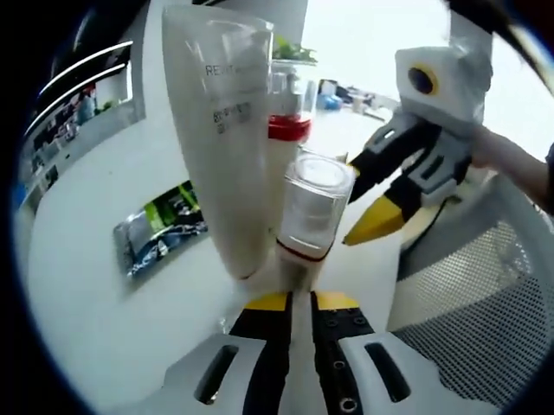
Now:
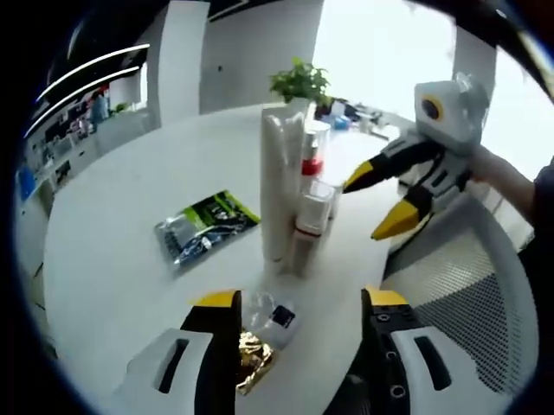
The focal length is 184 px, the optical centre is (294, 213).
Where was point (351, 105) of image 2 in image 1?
[342, 86]
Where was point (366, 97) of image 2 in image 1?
[359, 80]
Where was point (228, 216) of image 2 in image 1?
[190, 211]
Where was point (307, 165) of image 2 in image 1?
[283, 124]
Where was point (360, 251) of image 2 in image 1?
[363, 251]
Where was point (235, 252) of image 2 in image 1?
[195, 260]
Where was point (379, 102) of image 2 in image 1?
[372, 85]
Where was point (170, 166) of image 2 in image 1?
[141, 157]
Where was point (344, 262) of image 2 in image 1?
[344, 268]
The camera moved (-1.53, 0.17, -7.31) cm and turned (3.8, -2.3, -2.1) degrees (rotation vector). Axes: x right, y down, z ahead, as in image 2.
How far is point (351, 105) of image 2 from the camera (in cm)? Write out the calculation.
In image 1: (342, 86)
Lens distortion: too large to triangulate
Depth by eye ≈ 118.1 cm
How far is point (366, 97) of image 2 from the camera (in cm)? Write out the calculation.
In image 1: (359, 80)
Lens distortion: too large to triangulate
Depth by eye ≈ 173.2 cm
